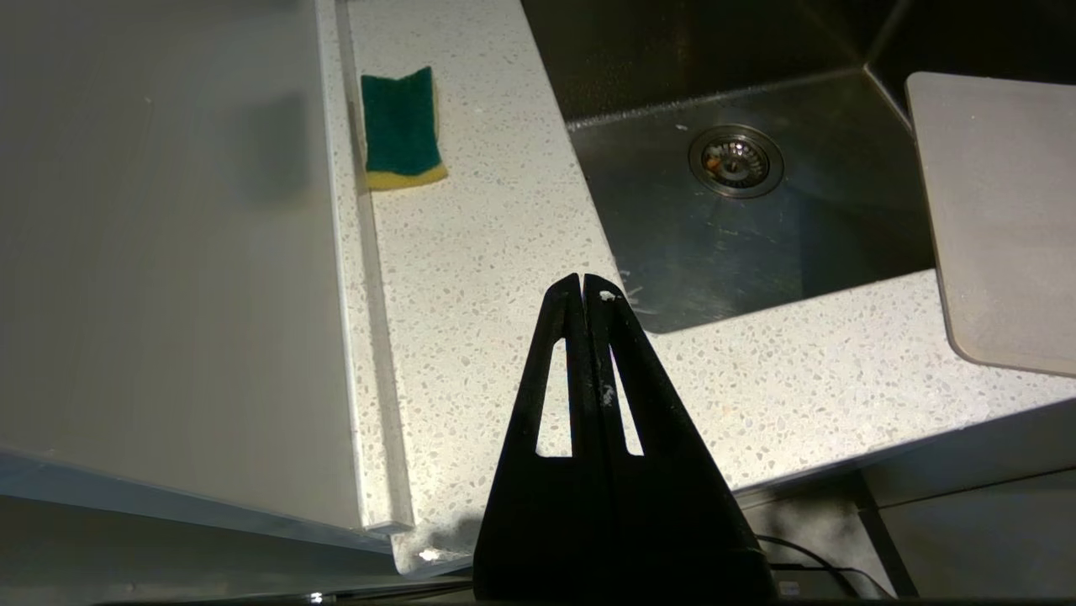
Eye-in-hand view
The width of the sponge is 0.052 m.
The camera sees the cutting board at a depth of 0.397 m.
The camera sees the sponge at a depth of 0.399 m.
